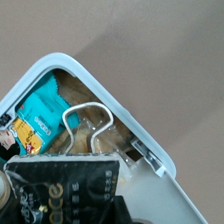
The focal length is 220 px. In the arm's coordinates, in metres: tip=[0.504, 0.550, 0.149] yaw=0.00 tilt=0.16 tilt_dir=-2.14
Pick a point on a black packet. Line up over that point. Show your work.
Black packet: pixel (65, 200)
Spot straight below the gripper: (68, 205)
Gap right in the picture ~ 0.003 m
Gap up in the picture ~ 0.022 m
Picture right, in the arm's axes = (cos(yaw), sin(yaw)) = (cos(0.00), sin(0.00)) = (1.000, 0.000)
Picture up, in the arm's axes = (-sin(yaw), cos(yaw)) = (0.000, 1.000)
Move = gap right * picture right + gap up * picture up = 0.003 * (1.000, 0.000) + 0.022 * (0.000, 1.000) = (0.003, 0.022) m
Goal = tip + move = (0.504, 0.550) + (0.003, 0.022) = (0.507, 0.572) m
Length of the move = sqrt(0.003**2 + 0.022**2) = 0.022 m
Lined up before moving (within 0.02 m)? 0.022 >= 0.02, so no
